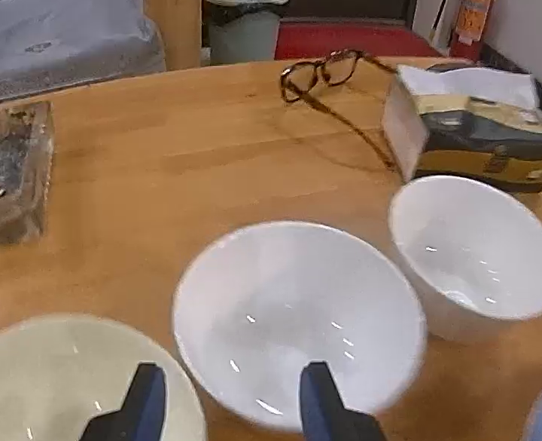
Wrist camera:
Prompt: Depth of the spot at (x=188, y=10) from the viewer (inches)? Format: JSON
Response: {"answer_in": 34.9}

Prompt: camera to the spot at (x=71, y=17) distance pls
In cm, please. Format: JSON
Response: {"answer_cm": 99.3}

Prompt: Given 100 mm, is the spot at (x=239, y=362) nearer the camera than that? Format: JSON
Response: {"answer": false}

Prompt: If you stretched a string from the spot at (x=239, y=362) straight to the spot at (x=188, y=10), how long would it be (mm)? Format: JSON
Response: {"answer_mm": 838}

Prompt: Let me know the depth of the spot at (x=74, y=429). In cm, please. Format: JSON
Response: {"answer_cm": 20.6}

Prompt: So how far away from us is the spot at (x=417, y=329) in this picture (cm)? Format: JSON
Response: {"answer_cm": 21.2}

